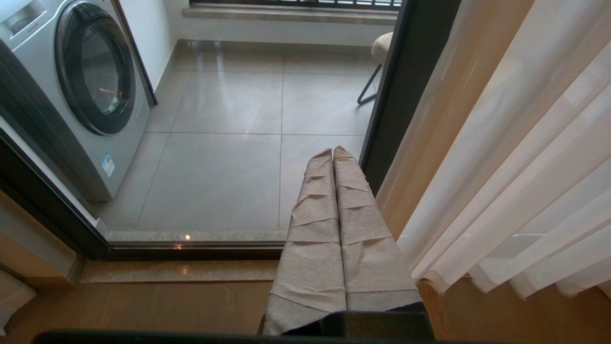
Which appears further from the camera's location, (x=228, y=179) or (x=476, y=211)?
(x=228, y=179)

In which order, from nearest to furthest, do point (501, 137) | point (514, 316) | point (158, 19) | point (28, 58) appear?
1. point (501, 137)
2. point (28, 58)
3. point (514, 316)
4. point (158, 19)

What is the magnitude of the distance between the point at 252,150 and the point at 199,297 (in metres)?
0.724

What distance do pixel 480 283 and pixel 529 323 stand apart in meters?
0.201

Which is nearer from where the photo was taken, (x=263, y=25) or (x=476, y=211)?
(x=476, y=211)

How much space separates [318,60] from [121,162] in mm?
1325

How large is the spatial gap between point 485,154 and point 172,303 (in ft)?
3.555

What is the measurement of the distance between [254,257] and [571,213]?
1.041 m

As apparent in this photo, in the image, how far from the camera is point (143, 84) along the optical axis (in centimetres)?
153.7

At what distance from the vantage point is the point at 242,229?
4.258ft

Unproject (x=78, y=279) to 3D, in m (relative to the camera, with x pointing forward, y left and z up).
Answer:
(1.099, 0.834, -0.372)

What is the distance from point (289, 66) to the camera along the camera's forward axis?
6.535ft

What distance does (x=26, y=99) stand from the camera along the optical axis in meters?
0.875

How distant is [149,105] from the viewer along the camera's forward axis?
1626 mm

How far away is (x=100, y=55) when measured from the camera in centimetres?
113.8

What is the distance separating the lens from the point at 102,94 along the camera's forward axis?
1159 mm

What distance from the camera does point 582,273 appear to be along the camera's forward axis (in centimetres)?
119.2

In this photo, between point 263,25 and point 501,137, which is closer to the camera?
point 501,137

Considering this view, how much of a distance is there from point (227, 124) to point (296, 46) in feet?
2.539

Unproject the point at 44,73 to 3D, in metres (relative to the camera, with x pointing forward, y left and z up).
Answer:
(0.893, 0.781, 0.302)

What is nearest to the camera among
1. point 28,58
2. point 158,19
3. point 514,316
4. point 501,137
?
point 501,137

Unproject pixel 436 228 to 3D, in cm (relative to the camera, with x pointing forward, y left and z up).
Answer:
(78.2, -31.9, -13.1)

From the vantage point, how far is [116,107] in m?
1.247
